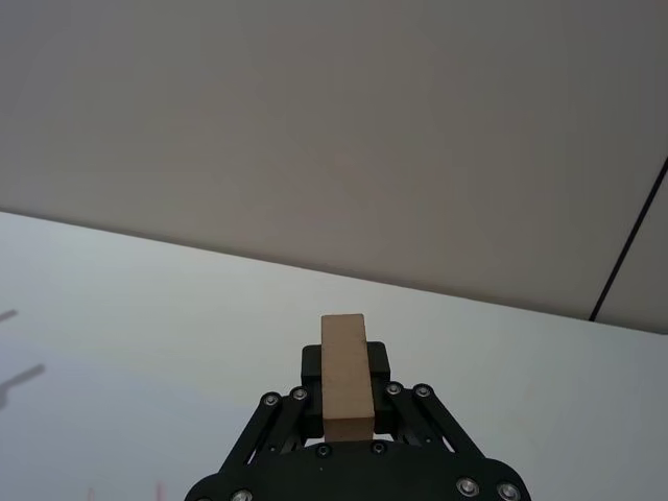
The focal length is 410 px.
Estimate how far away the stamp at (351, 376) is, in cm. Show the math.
True size ~ 1.7 cm
Edge pixels: (321, 378), (369, 376)
Size in the image = sqrt((369 - 321)**2 + (378 - 376)**2) = 48 px
Distance = focal length * true size / size in the image = 410 * 1.7 / 48 = 14.5 cm
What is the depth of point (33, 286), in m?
0.403
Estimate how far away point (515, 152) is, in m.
0.316
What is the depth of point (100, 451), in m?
0.266
